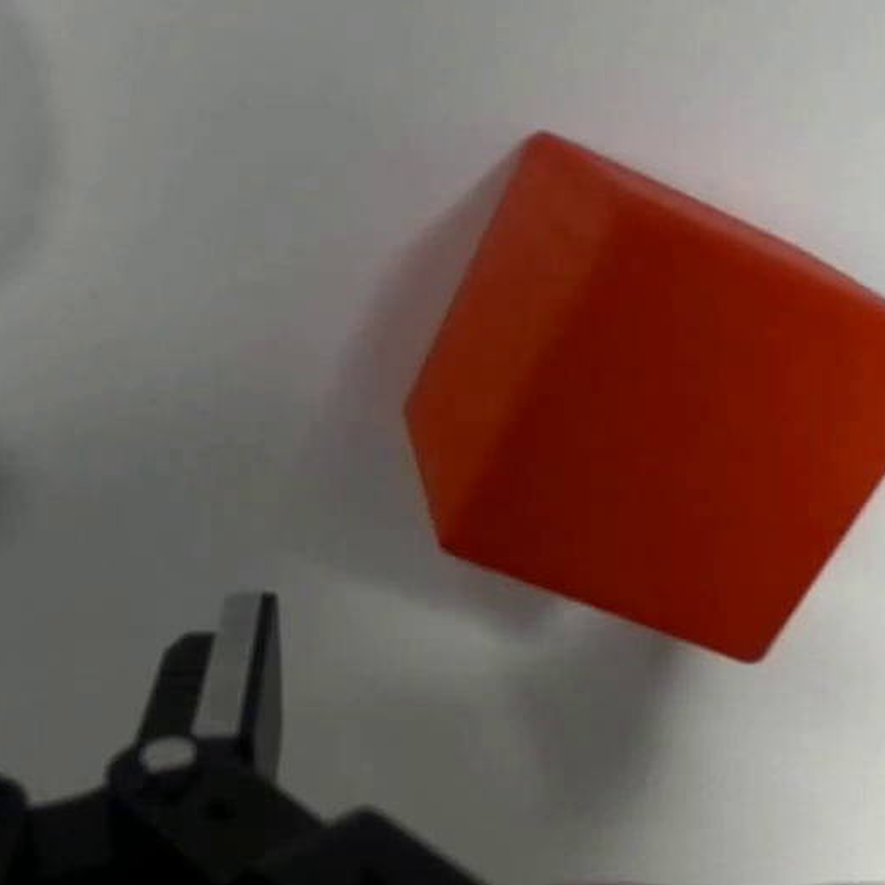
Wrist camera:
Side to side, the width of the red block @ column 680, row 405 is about 0.051 metres.
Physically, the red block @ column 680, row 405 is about 0.074 metres in length.
